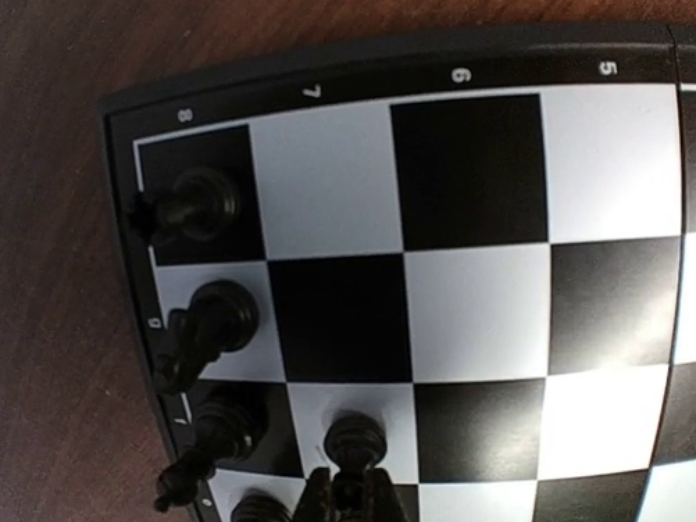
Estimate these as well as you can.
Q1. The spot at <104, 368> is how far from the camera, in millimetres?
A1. Around 150 millimetres.

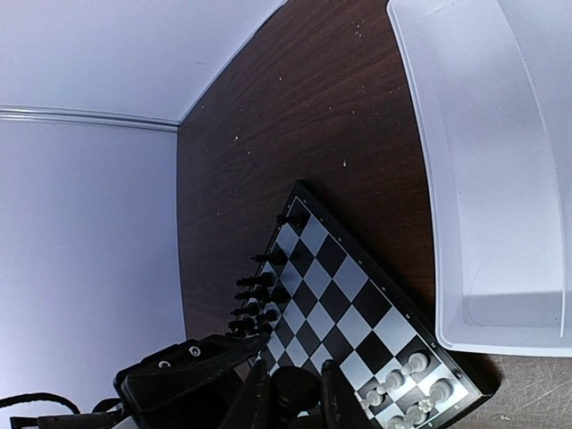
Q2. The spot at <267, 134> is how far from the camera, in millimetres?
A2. Around 415 millimetres.

